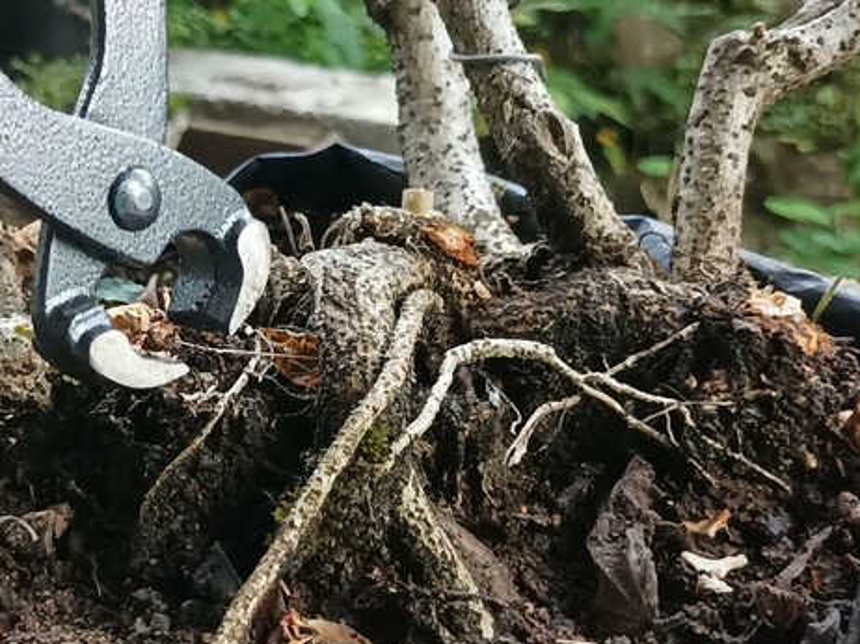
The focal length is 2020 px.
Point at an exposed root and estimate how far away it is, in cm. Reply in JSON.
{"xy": [589, 388], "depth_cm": 51.7}
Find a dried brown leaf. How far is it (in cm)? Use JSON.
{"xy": [626, 555], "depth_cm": 49.5}
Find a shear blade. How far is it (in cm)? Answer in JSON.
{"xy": [131, 363], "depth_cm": 43.7}
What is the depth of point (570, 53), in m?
1.089
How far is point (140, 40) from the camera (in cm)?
43.4
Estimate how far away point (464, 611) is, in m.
0.478
